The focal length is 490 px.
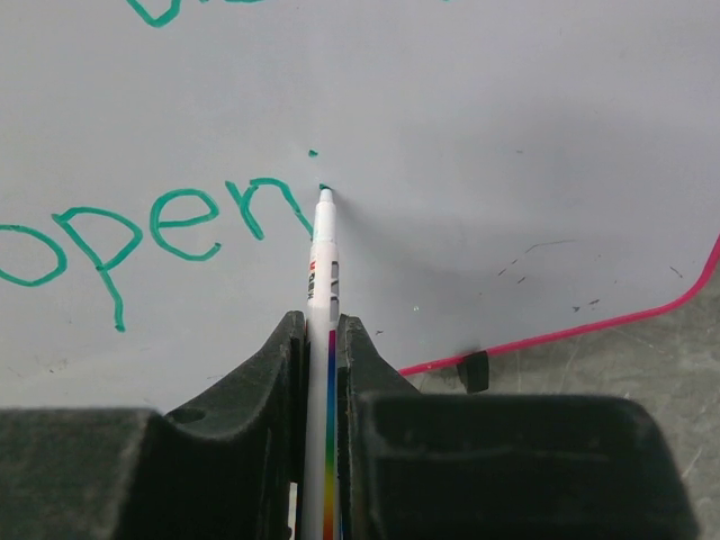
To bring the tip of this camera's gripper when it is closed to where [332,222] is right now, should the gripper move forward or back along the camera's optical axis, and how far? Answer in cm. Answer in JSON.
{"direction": "forward", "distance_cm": 2.6}

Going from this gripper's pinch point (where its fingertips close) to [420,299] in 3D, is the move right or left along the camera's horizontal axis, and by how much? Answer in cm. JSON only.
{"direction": "right", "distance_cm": 3.9}

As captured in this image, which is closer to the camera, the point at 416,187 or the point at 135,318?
the point at 416,187

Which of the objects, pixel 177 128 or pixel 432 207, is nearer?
pixel 177 128

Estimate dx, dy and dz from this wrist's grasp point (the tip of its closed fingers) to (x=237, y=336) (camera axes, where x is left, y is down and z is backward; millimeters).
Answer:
(50, 15, -87)

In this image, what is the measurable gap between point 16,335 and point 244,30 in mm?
170

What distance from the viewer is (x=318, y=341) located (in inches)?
5.26

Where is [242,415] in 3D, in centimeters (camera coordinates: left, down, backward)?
(1.9, 2.4, -7.9)

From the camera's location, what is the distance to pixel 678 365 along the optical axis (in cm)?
30.8

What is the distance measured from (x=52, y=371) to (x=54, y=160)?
118mm

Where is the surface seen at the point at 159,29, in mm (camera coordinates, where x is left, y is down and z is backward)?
(60, -72, -143)

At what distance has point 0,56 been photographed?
0.141m

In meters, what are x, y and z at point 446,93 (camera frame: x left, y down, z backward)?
(-0.030, -0.062, -0.171)

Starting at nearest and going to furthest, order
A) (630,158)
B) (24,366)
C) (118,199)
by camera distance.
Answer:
(118,199) < (630,158) < (24,366)

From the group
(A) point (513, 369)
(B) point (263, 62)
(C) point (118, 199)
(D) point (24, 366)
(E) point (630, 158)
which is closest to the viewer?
(B) point (263, 62)

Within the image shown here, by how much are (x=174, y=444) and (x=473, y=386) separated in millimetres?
253

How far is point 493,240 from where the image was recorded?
0.727 feet

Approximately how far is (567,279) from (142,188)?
7.85 inches

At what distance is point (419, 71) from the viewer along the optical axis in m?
0.164

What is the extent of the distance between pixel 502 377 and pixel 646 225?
4.81 inches

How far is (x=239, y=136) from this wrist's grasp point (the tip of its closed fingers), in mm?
76

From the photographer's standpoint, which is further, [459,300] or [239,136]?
[459,300]

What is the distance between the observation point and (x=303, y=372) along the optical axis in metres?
0.128

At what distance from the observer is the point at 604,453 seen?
34 millimetres

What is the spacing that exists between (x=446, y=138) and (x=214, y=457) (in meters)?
0.156

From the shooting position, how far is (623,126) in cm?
19.2

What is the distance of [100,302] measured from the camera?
209mm
